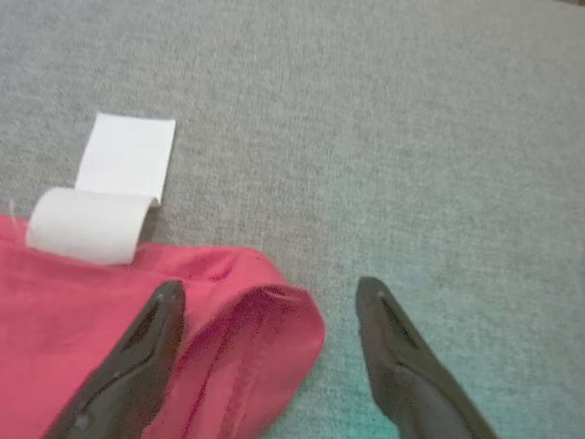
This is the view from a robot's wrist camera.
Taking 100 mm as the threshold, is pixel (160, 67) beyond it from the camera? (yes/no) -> Yes.
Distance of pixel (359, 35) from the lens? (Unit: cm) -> 18.7
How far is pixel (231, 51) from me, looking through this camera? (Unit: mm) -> 167
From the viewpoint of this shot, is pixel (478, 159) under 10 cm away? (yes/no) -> No.
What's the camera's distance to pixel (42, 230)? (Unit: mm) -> 105
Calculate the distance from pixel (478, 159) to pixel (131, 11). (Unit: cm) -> 14.4
